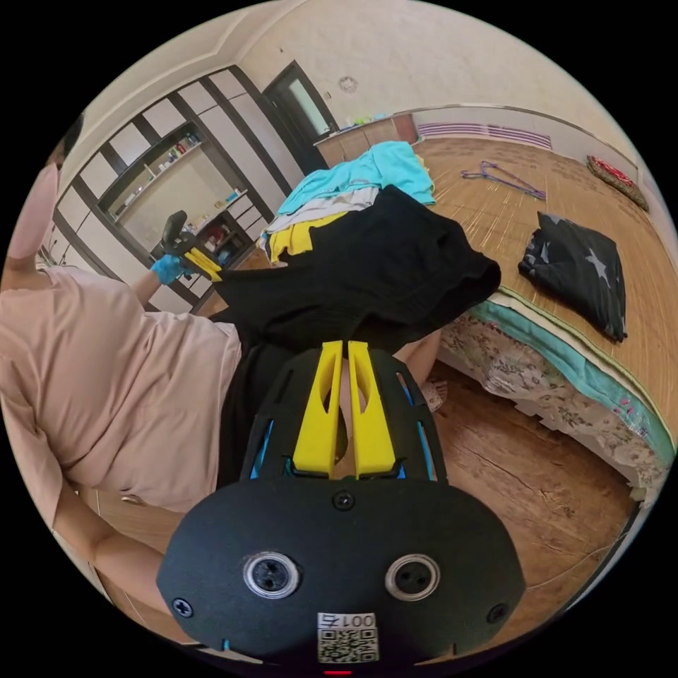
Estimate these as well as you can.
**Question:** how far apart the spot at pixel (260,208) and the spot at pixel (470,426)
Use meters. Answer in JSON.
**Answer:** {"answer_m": 3.737}

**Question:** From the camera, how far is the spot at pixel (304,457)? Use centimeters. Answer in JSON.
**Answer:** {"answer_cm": 6.0}

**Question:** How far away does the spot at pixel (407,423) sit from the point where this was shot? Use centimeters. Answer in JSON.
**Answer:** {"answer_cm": 7.1}

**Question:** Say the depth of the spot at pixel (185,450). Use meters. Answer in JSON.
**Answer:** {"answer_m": 0.172}

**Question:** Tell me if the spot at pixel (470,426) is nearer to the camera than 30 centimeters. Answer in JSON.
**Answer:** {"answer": false}

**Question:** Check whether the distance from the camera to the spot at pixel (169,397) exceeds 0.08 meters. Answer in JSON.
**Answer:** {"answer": true}

